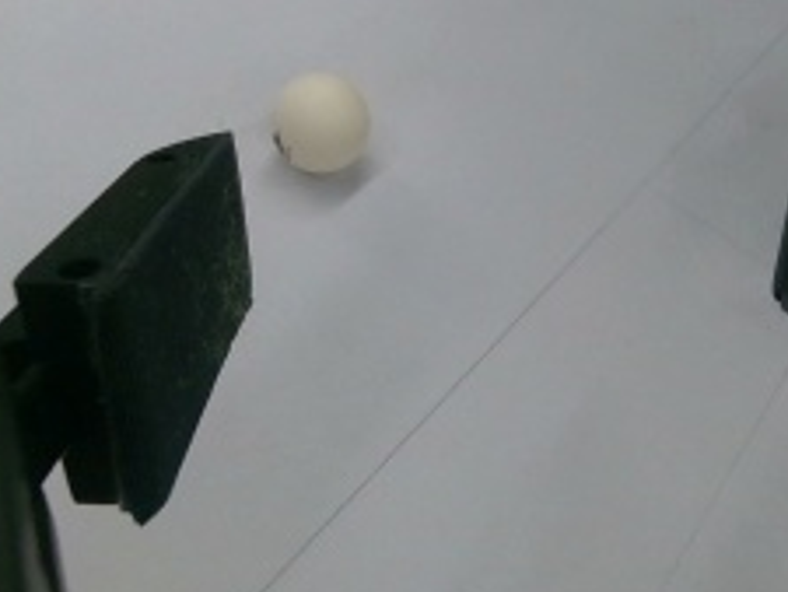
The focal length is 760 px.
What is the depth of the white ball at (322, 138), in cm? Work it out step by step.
Actual size: about 3.8 cm
Edge pixels: (322, 75), (322, 173)
Size in the image = 173 - 75 = 98 px
Distance = focal length * actual size / size in the image = 760 * 3.8 / 98 = 29.5 cm
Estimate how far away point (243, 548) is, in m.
0.224
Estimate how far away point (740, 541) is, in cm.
25.0
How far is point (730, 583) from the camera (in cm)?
24.1
